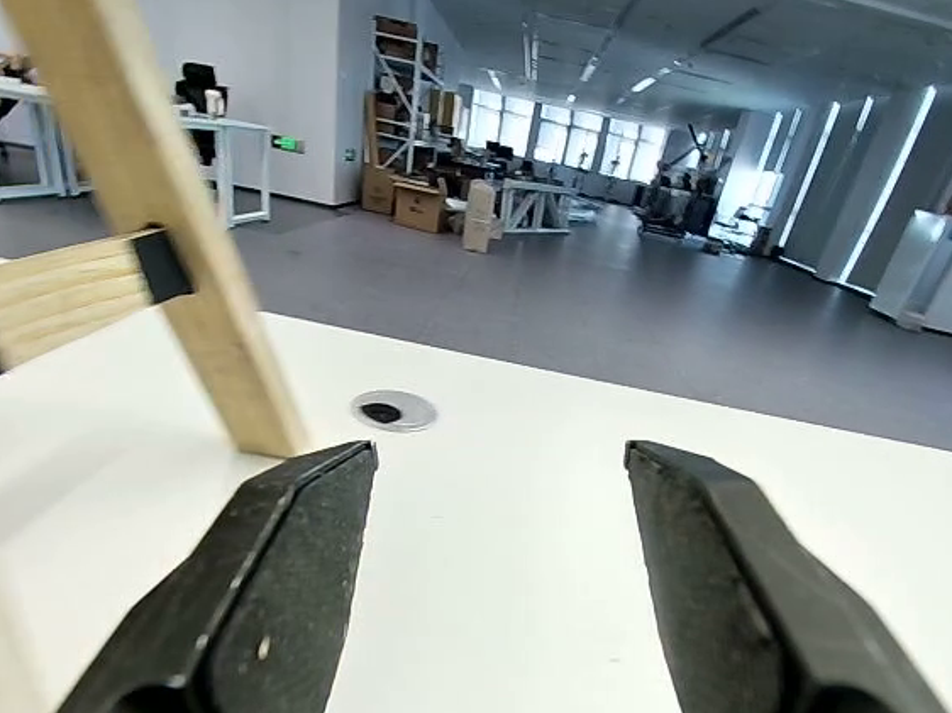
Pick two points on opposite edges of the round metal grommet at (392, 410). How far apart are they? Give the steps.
Actual size: about 5.7 cm
Opposite edges: (351, 410), (436, 410)
Size in the image = 436 - 351 = 85 px
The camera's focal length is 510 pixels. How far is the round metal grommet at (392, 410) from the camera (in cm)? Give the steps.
Depth = focal length * actual size / size in the image = 510 * 5.7 / 85 = 34.2 cm
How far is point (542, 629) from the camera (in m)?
0.21
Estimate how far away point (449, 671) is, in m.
0.19
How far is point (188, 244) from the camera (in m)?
0.20
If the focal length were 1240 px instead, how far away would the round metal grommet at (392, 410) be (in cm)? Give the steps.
Depth = focal length * actual size / size in the image = 1240 * 5.7 / 85 = 83.2 cm
